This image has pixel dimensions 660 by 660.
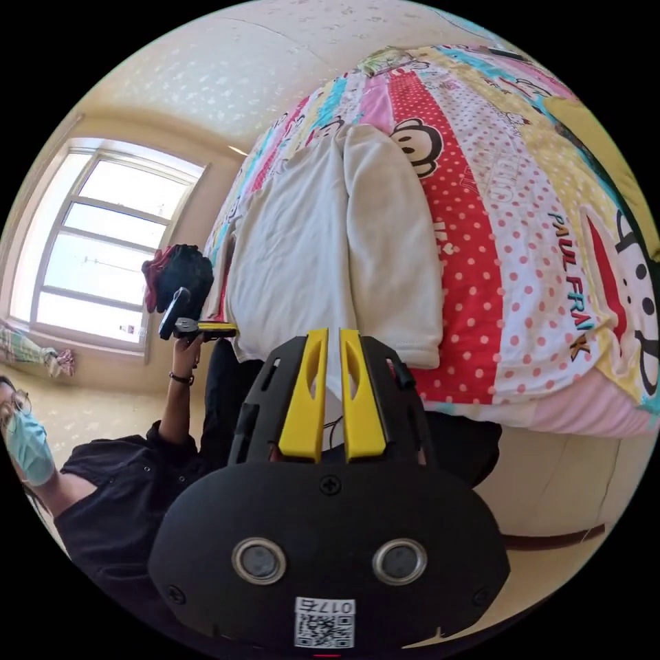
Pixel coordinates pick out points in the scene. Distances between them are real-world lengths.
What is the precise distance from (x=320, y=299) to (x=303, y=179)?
37.4 cm

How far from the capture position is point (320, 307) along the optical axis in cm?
25.5

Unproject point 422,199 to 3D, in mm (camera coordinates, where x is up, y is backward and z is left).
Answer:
(148, -163, -99)

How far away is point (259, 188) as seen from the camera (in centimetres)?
60.0

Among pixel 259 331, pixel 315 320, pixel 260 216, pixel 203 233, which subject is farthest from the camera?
pixel 203 233

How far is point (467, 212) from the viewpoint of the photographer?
155 millimetres

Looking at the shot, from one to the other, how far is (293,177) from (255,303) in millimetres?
368

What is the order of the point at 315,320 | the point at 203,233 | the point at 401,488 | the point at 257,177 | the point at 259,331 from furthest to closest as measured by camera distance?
1. the point at 203,233
2. the point at 257,177
3. the point at 259,331
4. the point at 315,320
5. the point at 401,488

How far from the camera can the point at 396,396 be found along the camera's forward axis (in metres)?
0.076

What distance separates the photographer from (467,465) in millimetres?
147

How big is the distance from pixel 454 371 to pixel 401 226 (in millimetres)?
155

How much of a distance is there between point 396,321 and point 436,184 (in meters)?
0.198

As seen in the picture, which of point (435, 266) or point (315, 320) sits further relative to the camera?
point (315, 320)

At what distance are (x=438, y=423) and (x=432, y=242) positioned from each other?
0.190m

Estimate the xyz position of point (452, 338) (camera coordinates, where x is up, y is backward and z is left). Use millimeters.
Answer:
(-2, -160, -114)

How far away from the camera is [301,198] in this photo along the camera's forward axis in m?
0.361

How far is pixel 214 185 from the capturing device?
1224 mm

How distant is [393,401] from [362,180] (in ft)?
0.782

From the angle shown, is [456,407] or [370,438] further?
[456,407]

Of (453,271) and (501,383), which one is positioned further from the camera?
(453,271)

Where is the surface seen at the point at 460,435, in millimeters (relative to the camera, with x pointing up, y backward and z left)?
(-105, -162, -139)

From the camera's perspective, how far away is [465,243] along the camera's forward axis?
6.11 inches

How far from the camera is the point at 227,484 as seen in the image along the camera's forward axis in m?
0.041
